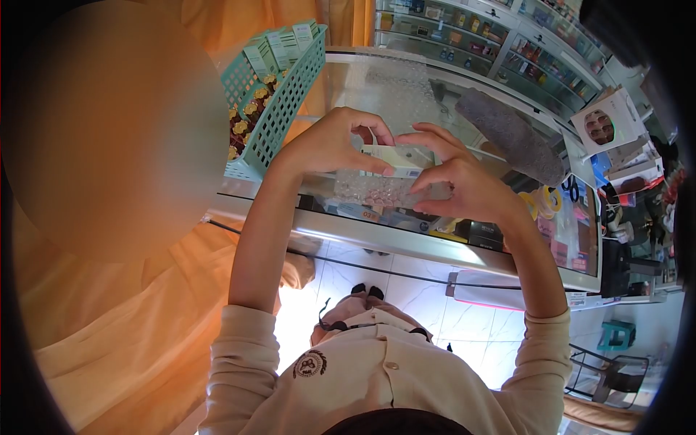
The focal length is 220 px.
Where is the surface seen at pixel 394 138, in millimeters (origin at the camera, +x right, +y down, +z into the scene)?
(51, -116, 248)

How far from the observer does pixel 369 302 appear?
1.206 metres

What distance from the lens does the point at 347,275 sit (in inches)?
50.43

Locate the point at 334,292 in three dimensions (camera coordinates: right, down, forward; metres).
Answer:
(-0.106, 0.324, 1.241)

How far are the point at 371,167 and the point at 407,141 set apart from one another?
54mm

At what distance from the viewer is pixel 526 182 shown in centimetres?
60.3

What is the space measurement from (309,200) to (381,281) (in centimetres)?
97.0

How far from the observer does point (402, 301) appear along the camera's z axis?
1.231m

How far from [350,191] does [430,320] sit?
1172 mm

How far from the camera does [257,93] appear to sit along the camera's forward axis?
0.248 m

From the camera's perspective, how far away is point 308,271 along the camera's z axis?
118.1 centimetres

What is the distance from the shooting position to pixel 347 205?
0.331 metres

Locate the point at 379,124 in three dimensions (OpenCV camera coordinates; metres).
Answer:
(0.032, -0.130, 0.237)

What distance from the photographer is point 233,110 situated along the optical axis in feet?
0.797

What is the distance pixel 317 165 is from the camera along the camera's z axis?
22.4 cm
